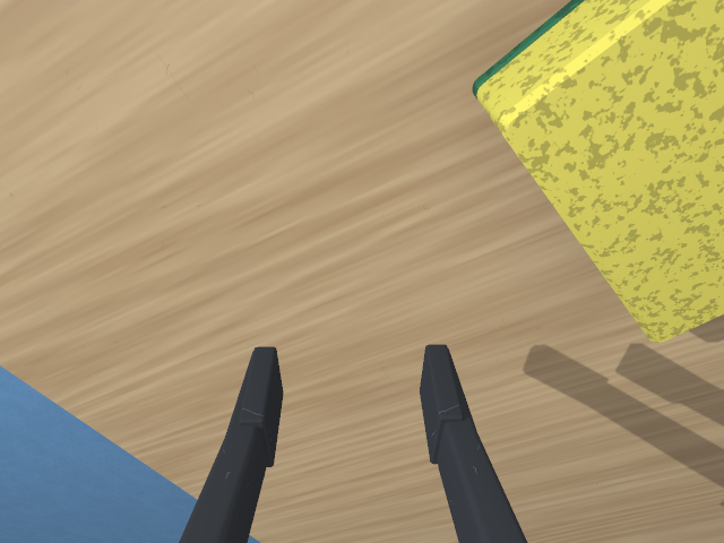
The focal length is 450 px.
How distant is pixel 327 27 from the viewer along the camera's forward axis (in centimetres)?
13.0

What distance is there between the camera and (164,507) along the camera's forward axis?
1703 mm

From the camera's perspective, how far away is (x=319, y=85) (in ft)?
0.459

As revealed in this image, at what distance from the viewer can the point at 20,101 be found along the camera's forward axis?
14.2 cm

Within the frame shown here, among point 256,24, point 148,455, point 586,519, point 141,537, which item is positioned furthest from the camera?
point 141,537

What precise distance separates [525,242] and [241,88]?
0.116m

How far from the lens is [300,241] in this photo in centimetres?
17.4

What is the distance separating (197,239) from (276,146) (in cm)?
5.1

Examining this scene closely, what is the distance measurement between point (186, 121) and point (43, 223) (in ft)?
0.239

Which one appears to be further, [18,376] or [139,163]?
[18,376]

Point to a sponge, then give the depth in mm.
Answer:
[628,145], 115 mm

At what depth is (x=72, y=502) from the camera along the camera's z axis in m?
1.678

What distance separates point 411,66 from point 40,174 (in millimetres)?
132

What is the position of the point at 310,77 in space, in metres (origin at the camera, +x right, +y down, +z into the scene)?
(-0.016, -0.060, 0.138)

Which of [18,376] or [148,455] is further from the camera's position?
[148,455]

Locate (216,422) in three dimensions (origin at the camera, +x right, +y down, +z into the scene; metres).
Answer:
(-0.079, 0.082, 0.244)

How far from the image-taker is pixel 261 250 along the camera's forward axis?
0.177 meters

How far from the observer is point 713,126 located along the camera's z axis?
0.112 metres
